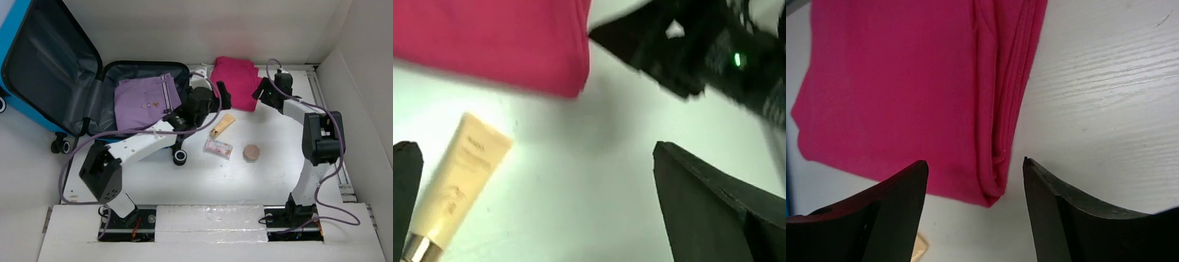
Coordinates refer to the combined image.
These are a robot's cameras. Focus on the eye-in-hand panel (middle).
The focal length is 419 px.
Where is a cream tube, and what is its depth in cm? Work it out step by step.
Position in the image: (456, 189)
Edge pixels: (429, 184), (469, 209)
Size in the image = √((469 − 429)² + (209 − 184)²) = 47 px
Actual size ≈ 3.9 cm
Depth = focal length × actual size ÷ size in the image = 419 × 3.9 ÷ 47 = 34.8 cm
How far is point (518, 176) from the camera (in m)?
0.402
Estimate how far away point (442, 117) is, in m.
0.386
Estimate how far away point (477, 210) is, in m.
0.374
